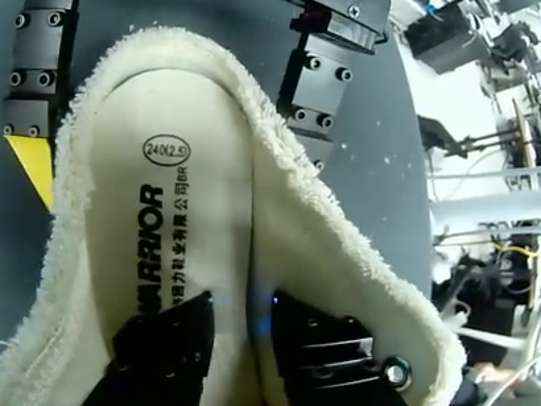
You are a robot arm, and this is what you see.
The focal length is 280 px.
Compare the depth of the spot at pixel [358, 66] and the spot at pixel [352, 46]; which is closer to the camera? the spot at pixel [352, 46]
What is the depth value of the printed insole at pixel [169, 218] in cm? 9.4 centimeters
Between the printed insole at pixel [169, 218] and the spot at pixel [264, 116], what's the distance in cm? 4.9 centimeters
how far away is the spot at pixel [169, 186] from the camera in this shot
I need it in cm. 9.4 centimeters
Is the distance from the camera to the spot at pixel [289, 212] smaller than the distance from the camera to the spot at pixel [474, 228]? yes
